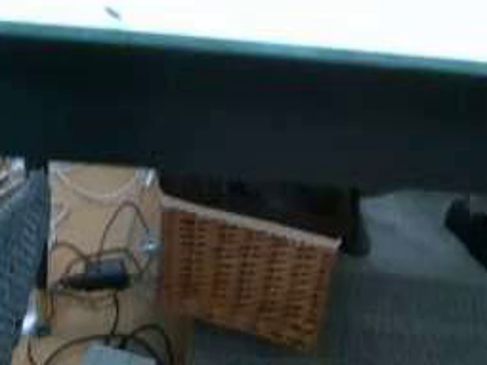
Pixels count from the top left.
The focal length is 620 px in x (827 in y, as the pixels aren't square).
1. From end to end, how long is the wicker basket at pixel (249, 276)? Roughly is fine.
Maybe 28 cm.
2. What distance is the wicker basket at pixel (249, 276) from the camera at? Roughly is fine.
About 105 cm from the camera.
